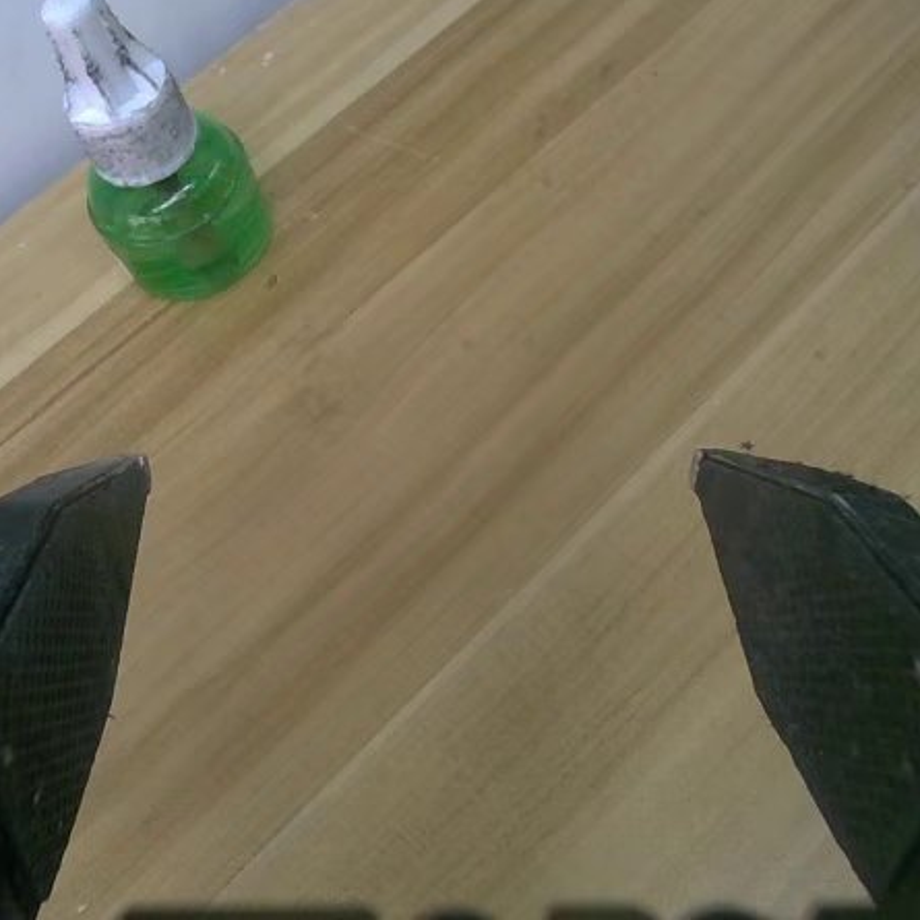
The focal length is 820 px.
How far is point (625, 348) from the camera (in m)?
0.202
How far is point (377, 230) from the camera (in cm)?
23.4
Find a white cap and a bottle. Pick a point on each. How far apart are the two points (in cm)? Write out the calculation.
White cap: at (133, 118), depth: about 19.1 cm
Bottle: at (178, 207), depth: about 21.1 cm
Gap in the image plane: about 1.7 cm
Depth gap = 21.1 - 19.1 = 2.0 cm
Distance = sqrt(gap in the image plane^2 + depth gap^2) = sqrt(1.7^2 + 2.0^2) = 2.6 cm
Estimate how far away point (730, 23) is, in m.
0.243
